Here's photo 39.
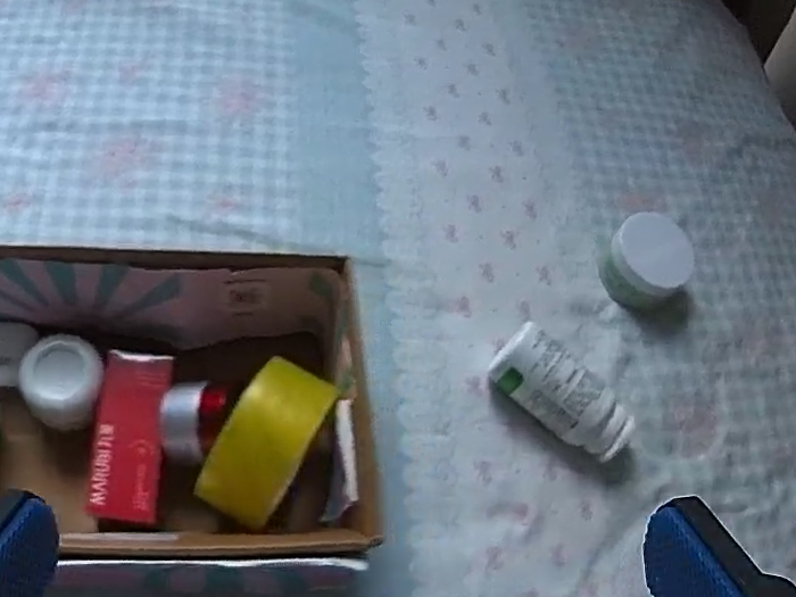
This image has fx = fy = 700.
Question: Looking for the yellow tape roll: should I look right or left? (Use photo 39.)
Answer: left

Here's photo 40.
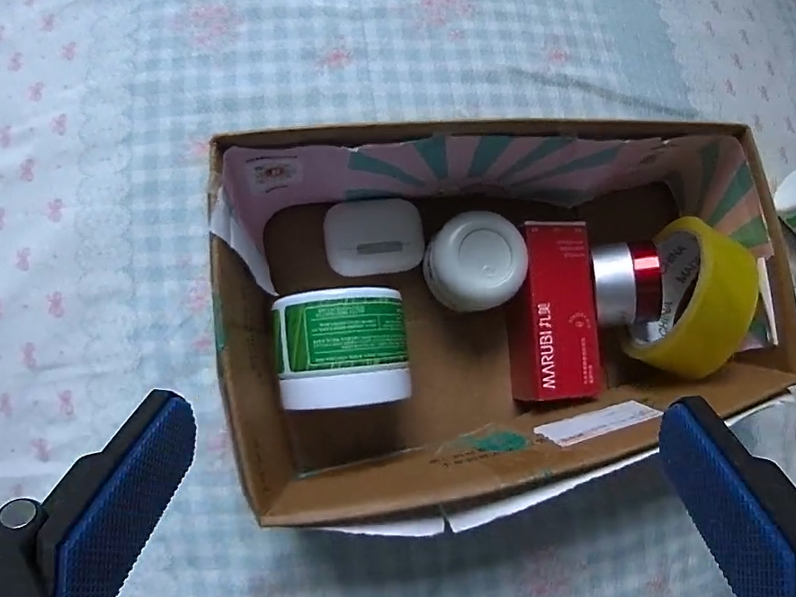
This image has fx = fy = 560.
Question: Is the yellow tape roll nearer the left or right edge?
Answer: right

